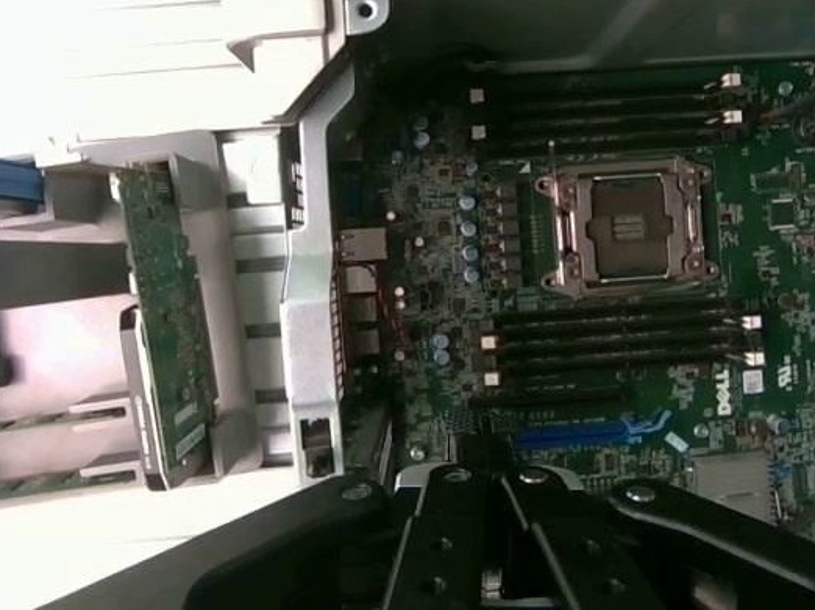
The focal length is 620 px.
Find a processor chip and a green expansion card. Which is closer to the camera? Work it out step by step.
Processor chip: at (626, 216), depth ≈ 35.2 cm
Green expansion card: at (166, 337), depth ≈ 30.4 cm
Compare the depths: 30.4 < 35.2
Closer: green expansion card
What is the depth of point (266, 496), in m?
0.366
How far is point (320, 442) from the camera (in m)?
0.204
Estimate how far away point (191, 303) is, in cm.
33.6
